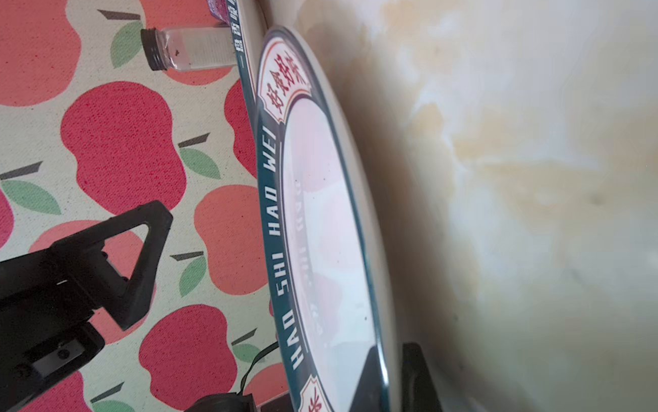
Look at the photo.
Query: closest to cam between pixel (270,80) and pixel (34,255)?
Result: pixel (270,80)
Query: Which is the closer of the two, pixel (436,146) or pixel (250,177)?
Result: pixel (436,146)
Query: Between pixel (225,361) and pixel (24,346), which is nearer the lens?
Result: pixel (24,346)
